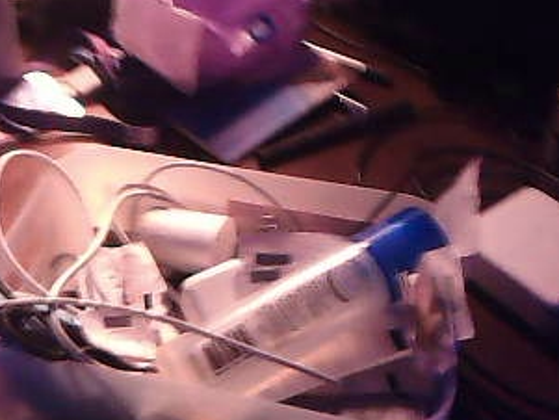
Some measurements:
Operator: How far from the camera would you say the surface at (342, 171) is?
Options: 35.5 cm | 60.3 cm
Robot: 60.3 cm
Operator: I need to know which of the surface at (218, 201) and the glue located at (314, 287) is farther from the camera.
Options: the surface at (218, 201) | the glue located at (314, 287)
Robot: the surface at (218, 201)
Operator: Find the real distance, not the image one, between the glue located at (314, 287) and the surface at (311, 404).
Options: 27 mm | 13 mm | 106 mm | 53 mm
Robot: 53 mm
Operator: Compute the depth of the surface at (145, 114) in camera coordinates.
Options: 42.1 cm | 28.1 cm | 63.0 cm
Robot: 63.0 cm
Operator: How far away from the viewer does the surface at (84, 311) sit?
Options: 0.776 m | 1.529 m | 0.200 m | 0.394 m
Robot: 0.394 m
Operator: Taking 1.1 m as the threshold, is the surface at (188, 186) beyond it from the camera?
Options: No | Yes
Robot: No
